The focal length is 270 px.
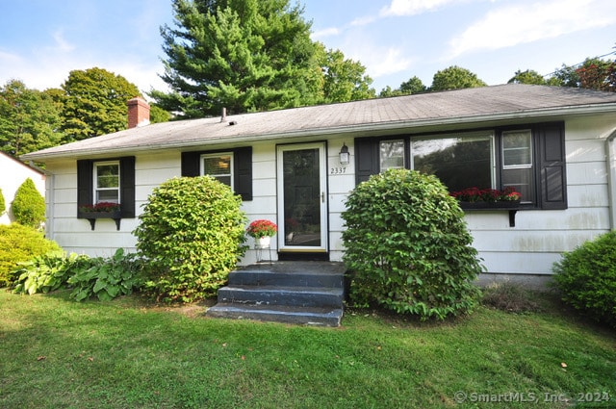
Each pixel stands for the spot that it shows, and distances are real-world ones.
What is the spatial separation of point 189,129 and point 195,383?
19.6ft

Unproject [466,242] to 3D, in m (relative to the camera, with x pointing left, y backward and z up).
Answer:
(-1.91, -3.29, -0.45)

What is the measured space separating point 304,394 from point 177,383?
103 centimetres

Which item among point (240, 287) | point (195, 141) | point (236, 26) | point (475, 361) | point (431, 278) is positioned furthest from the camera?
point (236, 26)

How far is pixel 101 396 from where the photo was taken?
6.70 feet

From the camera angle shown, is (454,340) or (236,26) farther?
(236,26)

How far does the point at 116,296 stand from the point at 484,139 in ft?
21.1

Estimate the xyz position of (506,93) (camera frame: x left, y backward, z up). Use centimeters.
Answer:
(-391, -535, 218)

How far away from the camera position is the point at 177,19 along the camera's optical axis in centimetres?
1327

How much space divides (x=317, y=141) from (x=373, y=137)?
3.26ft

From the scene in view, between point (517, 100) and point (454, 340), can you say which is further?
point (517, 100)

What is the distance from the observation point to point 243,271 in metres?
4.23

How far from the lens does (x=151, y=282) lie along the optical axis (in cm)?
396

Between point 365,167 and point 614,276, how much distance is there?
3.21m

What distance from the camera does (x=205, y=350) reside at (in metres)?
2.70

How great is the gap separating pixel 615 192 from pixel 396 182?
123 inches

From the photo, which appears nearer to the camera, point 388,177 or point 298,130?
point 388,177

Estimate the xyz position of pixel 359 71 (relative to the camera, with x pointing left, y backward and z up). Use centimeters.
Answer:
(-402, -2123, 1036)

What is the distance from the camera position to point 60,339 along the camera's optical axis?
3000mm

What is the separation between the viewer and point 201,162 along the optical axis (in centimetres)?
549

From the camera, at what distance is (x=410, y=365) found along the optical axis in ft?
7.83

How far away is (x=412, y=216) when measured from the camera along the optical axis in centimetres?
329

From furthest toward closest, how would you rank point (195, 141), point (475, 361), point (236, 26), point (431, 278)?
point (236, 26) → point (195, 141) → point (431, 278) → point (475, 361)
